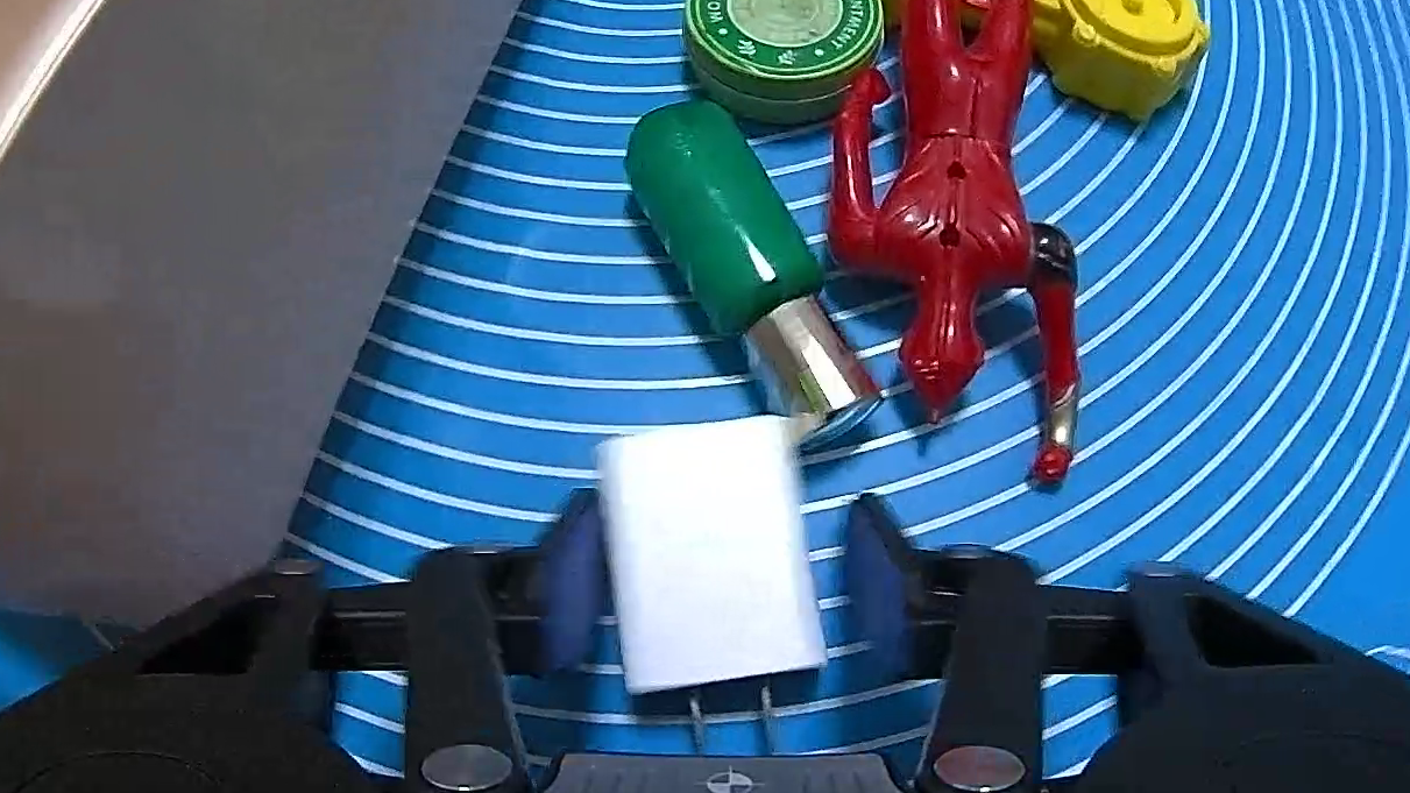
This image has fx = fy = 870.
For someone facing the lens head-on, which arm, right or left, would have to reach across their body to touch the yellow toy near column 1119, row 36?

Right

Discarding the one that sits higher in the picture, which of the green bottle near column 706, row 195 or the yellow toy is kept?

The green bottle

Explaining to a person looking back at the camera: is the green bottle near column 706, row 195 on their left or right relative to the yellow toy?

Right

